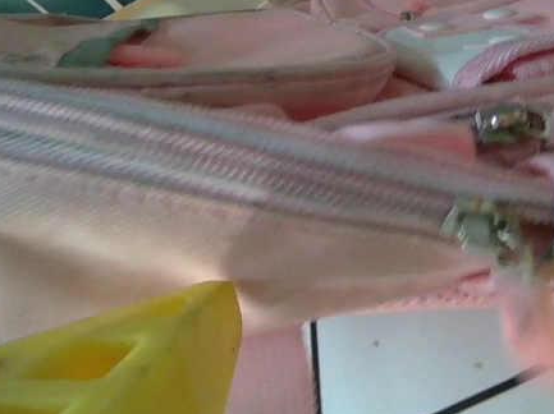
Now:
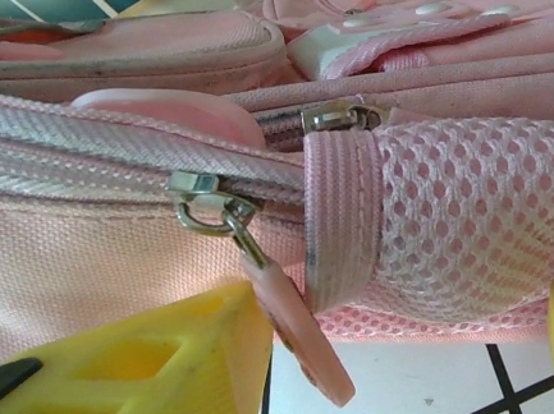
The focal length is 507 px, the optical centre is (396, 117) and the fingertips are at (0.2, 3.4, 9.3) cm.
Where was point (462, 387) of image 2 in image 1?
[508, 352]
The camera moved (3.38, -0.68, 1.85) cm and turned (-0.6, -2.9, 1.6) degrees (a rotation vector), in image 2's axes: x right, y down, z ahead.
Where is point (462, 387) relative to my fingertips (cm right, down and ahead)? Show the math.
Same point in image 1: (508, 352)
Lens distortion: small
With the camera's turn undone = (508, 352) rotated by (0.6, 2.9, -1.6) degrees = (541, 345)
Parallax in x = 541 - 462 = 79 px
Pixels from centre = 541 - 396 = 145 px
Depth = (focal length * move right - pixels from centre * move ahead) / parallax = (507 * 3.38 - 145 * 1.85) / 79 = (1713.66 - 268.25) / 79 = 1445.41 / 79 = 18.3 cm
Right of the camera = (x - centre x) * depth / focal length = (462 - 396) * 18.3 / 507 = 2.4 cm
Down from the camera = (y - centre y) * depth / focal length = (387 - 117) * 18.3 / 507 = 9.7 cm
Offset = (right, down, depth) - fingertips = (2.4, 9.7, 18.3) - (0.2, 3.4, 9.3) = (2.2, 6.3, 9.0) cm
Between the fingers? no
